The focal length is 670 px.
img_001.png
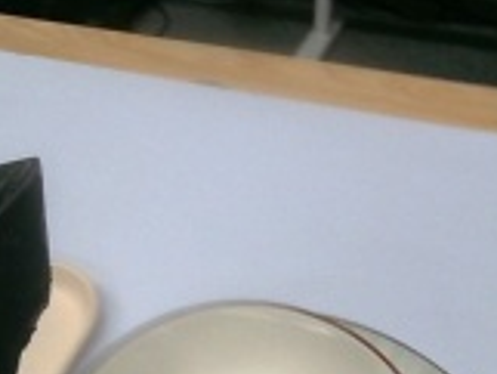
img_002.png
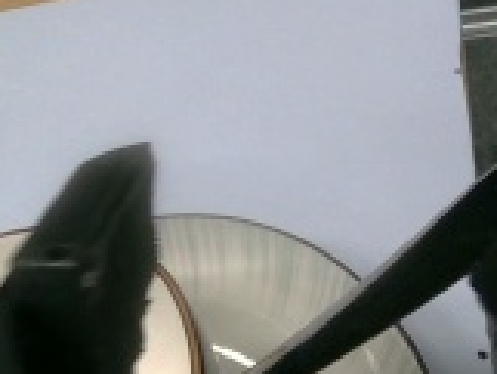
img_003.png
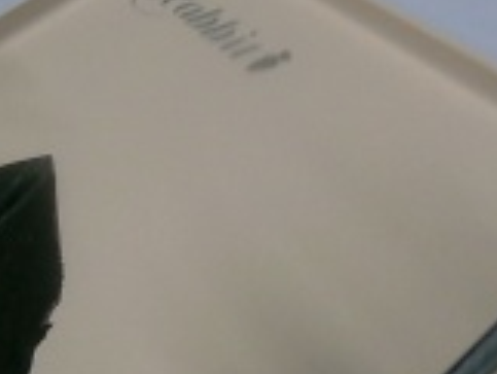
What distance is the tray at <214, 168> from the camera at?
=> Approximately 26.0 cm.
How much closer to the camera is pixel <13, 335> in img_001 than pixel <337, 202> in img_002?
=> 16.9 cm.
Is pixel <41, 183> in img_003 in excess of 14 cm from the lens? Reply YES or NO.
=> NO.
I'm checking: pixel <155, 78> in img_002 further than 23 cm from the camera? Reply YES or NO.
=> YES.
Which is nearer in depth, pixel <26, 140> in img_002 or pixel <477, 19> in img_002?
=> Pixel <26, 140> in img_002.
